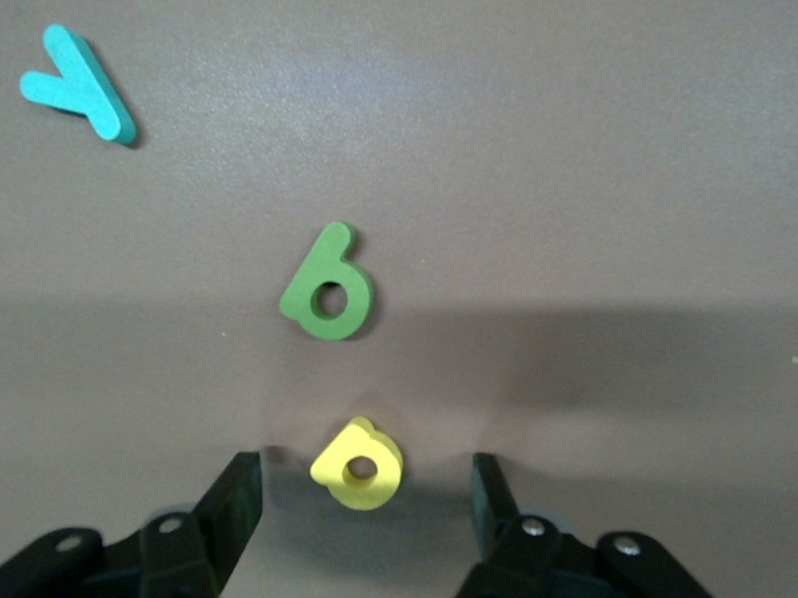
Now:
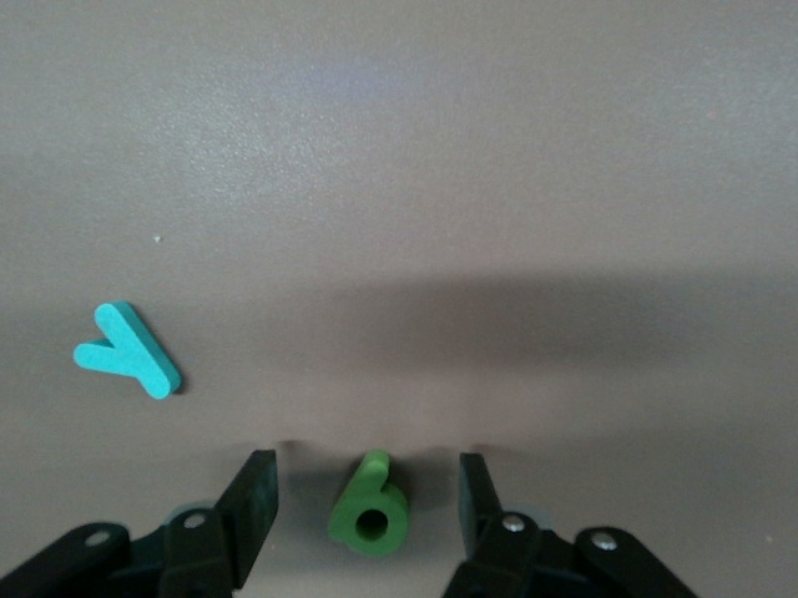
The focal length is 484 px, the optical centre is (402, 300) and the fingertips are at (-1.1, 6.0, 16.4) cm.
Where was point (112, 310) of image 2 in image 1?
[63, 35]
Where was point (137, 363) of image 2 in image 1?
[87, 97]
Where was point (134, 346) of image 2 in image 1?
[84, 77]
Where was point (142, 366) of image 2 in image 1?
[93, 101]
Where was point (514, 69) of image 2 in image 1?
out of view
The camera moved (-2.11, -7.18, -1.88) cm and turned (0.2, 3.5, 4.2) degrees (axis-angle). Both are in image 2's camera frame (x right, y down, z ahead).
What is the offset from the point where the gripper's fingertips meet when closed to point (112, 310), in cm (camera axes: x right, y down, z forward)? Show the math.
Match in image 1: (63, 35)
Lens distortion: small
With the camera's turn undone = (63, 35) rotated by (-0.2, -3.5, -4.2) degrees = (-2, 52)
Shift in y = 52 - 310 = -258 px
Pixels from centre = 52 - 300 = -248 px
Depth = (focal length * move down - pixels from centre * move ahead) / shift = (484 * (-7.18) - (-248) * (-1.88)) / (-258) = (-3475.12 - 466.24) / (-258) = -3941.36 / (-258) = 15.3 cm
Right of the camera = (x - centre x) * depth / focal length = (112 - 402) * 15.3 / 484 = -9.2 cm
Down from the camera = (y - centre y) * depth / focal length = (310 - 300) * 15.3 / 484 = 0.3 cm
From the fingertips = (right, down, depth) - fingertips = (-9.2, 0.3, 15.3) - (-1.1, 6.0, 16.4) = (-8.1, -5.7, -1.1) cm
Between the fingers? no
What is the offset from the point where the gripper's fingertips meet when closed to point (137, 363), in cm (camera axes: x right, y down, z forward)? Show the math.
Match in image 1: (87, 97)
Lens distortion: small
With the camera's turn undone = (87, 97) rotated by (-0.2, -3.5, -4.2) degrees = (29, 116)
Shift in y = 116 - 363 = -247 px
Pixels from centre = 116 - 300 = -184 px
Depth = (focal length * move down - pixels from centre * move ahead) / shift = (484 * (-7.18) - (-184) * (-1.88)) / (-247) = (-3475.12 - 345.92) / (-247) = -3821.04 / (-247) = 15.5 cm
Right of the camera = (x - centre x) * depth / focal length = (137 - 402) * 15.5 / 484 = -8.5 cm
Down from the camera = (y - centre y) * depth / focal length = (363 - 300) * 15.5 / 484 = 2.0 cm
From the fingertips = (right, down, depth) - fingertips = (-8.5, 2.0, 15.5) - (-1.1, 6.0, 16.4) = (-7.4, -4.0, -0.9) cm
Between the fingers? no
